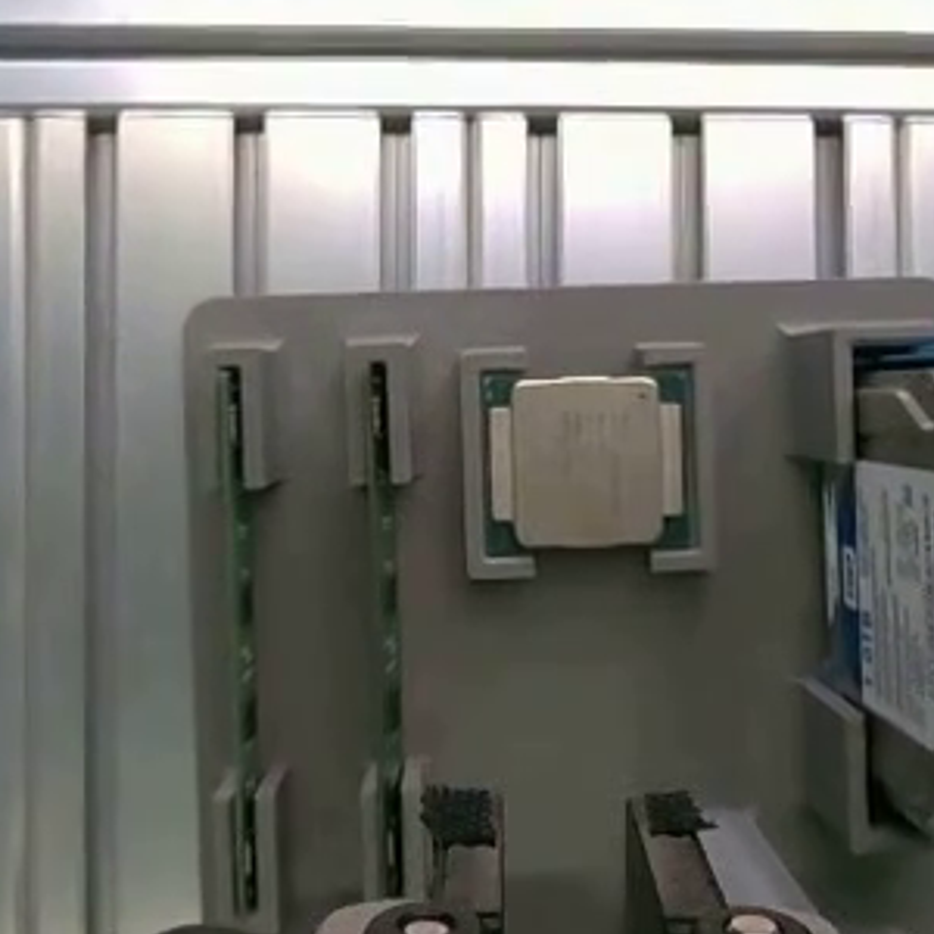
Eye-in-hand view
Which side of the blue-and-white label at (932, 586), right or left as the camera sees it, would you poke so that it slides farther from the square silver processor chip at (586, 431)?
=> Left.
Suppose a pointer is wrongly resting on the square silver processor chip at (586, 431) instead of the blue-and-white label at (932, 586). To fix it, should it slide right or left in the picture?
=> Right.
